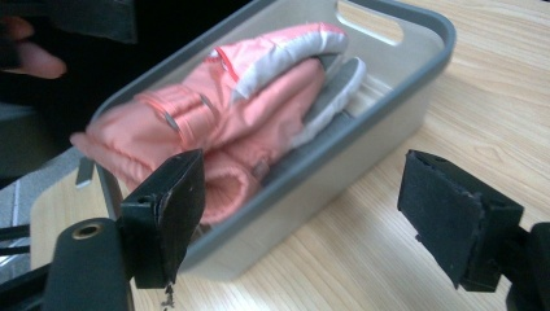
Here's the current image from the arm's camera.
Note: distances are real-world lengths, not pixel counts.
distance between point (369, 79) and point (314, 231): 17.1 centimetres
point (258, 268) range from camera: 22.7 centimetres
Euclidean distance point (105, 154) to point (258, 268): 14.6 centimetres
point (258, 30) compared to point (314, 231), nearer: Point (314, 231)
point (369, 79) vs point (282, 44) depth delta: 10.8 centimetres
depth to point (105, 154): 13.9 centimetres
